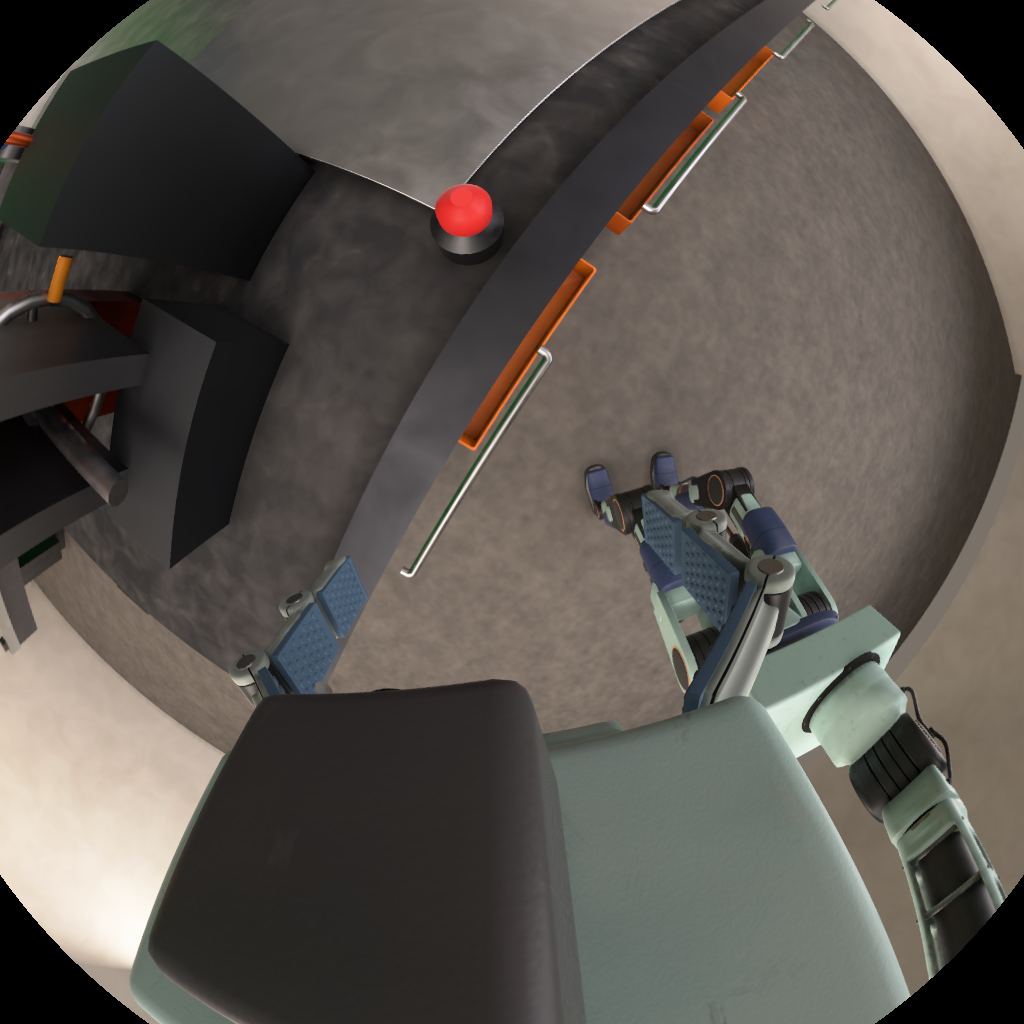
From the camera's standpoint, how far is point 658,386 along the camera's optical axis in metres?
1.180

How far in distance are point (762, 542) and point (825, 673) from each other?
393mm

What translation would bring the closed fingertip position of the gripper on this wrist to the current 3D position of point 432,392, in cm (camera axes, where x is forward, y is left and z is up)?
(11.9, 5.7, 11.3)

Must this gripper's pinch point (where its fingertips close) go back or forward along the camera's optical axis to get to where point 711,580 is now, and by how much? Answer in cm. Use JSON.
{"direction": "back", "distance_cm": 6.4}

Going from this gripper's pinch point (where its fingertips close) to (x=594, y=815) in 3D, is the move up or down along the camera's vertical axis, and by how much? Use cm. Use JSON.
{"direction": "down", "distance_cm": 1.8}

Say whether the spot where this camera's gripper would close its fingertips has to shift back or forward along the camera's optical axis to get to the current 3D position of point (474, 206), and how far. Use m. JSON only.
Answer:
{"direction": "forward", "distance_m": 0.042}

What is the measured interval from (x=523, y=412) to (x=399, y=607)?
91.0 cm

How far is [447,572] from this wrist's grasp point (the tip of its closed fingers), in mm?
1282

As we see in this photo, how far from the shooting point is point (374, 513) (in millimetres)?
326

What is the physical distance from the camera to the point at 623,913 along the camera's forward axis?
2.1cm

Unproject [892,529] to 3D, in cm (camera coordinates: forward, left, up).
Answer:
(145.9, -230.3, -10.6)

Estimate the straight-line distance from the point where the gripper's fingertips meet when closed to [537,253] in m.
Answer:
0.236

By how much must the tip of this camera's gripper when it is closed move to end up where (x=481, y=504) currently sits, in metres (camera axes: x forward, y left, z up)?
(1.145, 0.099, 0.043)

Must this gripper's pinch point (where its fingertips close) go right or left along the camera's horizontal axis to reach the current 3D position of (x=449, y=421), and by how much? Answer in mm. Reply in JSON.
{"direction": "left", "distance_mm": 44}

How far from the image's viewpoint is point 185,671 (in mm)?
1665

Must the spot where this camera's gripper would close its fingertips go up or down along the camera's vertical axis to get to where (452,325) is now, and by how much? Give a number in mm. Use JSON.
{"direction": "up", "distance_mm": 192}

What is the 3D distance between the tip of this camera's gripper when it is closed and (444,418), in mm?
164

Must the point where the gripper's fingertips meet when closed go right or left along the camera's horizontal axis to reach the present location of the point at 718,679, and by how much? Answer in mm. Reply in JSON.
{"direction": "right", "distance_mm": 50}

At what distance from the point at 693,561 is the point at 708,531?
0.040 ft

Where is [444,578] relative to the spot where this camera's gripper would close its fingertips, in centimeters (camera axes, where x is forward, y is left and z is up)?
(125.1, 25.2, -23.8)
